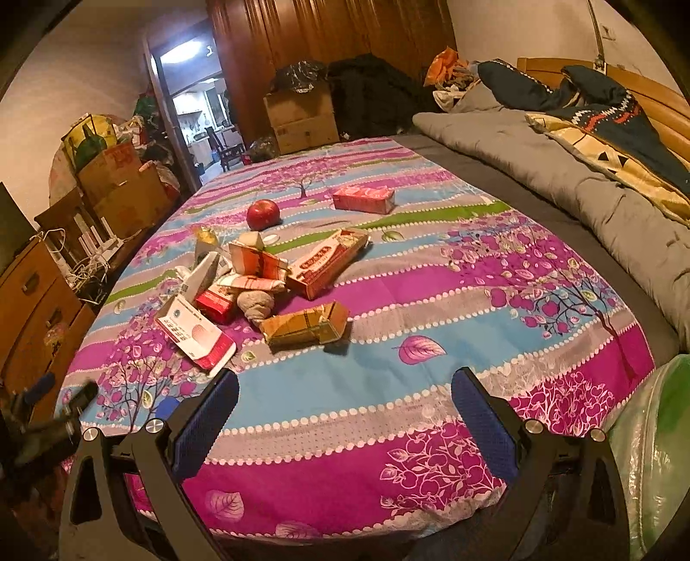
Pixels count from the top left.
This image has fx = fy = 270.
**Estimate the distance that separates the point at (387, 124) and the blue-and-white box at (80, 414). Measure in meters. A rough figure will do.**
I'd need a view that shows the blue-and-white box, and this one doesn't.

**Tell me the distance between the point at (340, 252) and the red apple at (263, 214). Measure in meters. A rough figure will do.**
0.26 metres

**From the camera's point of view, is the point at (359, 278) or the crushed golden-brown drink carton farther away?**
the point at (359, 278)

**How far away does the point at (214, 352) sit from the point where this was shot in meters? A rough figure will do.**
0.29 metres

